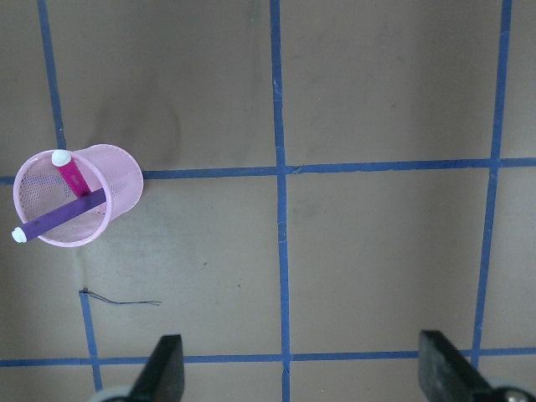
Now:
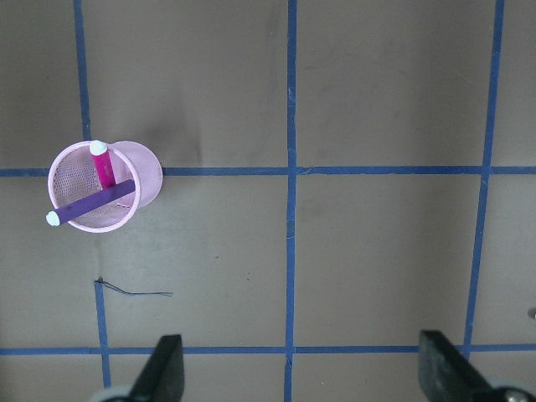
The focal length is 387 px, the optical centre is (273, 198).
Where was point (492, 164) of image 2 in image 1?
[501, 156]
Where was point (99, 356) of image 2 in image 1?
[89, 367]
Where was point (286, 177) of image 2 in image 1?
[275, 177]
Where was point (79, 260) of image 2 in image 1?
[62, 270]
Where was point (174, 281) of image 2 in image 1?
[162, 290]
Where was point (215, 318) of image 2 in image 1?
[207, 327]
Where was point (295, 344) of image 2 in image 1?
[292, 351]
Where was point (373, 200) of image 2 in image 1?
[371, 199]
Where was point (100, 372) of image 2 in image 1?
[92, 382]
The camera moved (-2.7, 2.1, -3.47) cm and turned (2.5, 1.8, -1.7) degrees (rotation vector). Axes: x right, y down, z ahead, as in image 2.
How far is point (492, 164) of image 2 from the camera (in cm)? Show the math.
Same point in image 1: (501, 156)
Lens distortion: small
Without the rotation = (501, 156) rotated by (-2.5, -1.8, 1.7) degrees = (485, 180)
Shift in y = 180 - 164 = 16 px
Pixels from centre = 180 - 198 = -18 px
Depth = (focal length * move down - pixels from centre * move ahead) / shift = (387 * 2.1 - (-18) * (-3.47)) / 16 = (812.7 - 62.46) / 16 = 750.24 / 16 = 46.9 cm
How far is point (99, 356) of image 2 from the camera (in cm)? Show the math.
Same point in image 1: (89, 367)
Lens distortion: small
Without the rotation = (89, 367) rotated by (-2.5, -1.8, 1.7) degrees = (65, 384)
Shift in x = 65 - 99 = -34 px
Pixels from centre = 65 - 273 = -208 px
Depth = (focal length * move right - pixels from centre * move ahead) / shift = (387 * (-2.7) - (-208) * (-3.47)) / (-34) = (-1044.9 - 721.76) / (-34) = -1766.66 / (-34) = 52.0 cm
